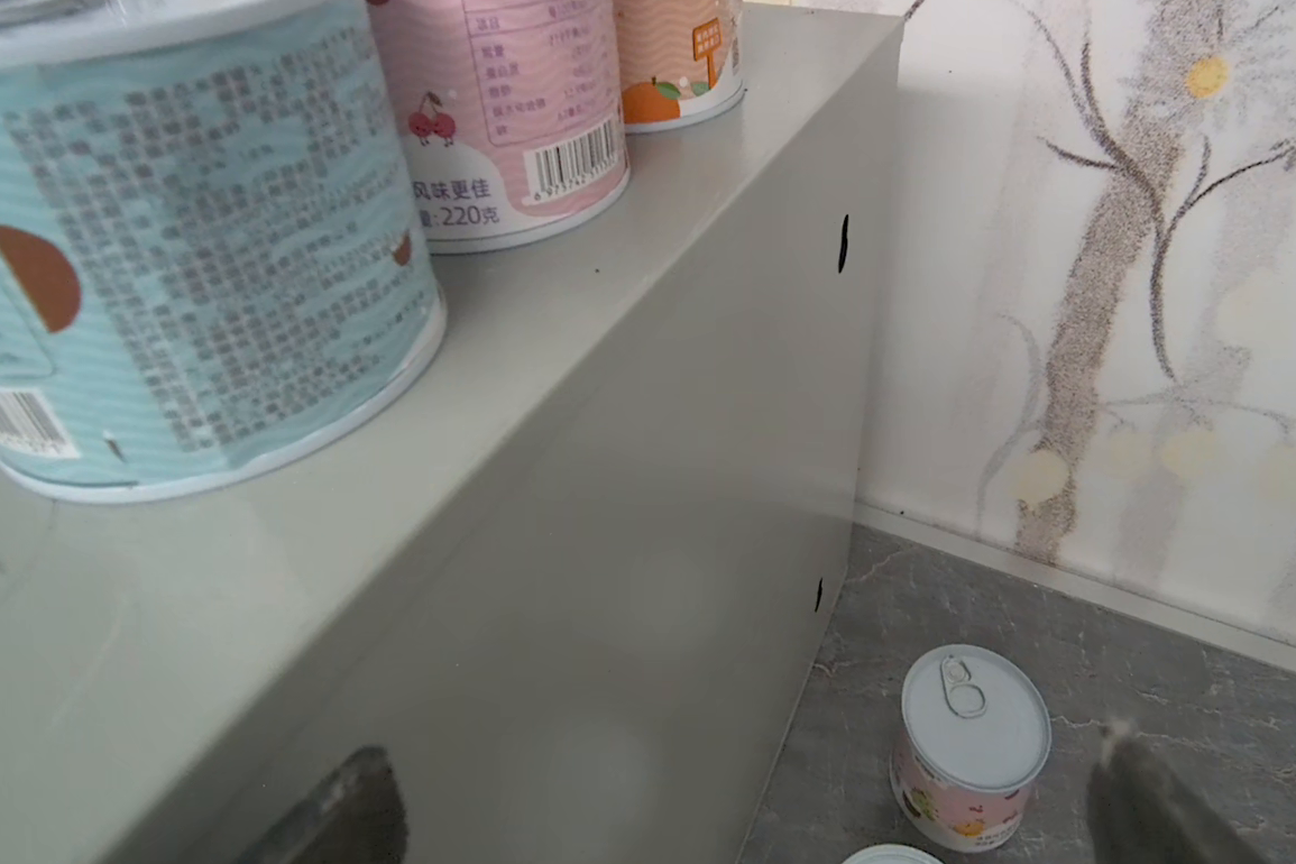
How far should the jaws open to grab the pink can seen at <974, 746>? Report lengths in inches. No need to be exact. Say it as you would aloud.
three inches
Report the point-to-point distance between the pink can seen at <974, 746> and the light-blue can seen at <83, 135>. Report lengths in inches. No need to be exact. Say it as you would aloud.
sixteen inches
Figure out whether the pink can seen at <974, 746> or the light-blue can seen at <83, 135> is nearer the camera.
the light-blue can
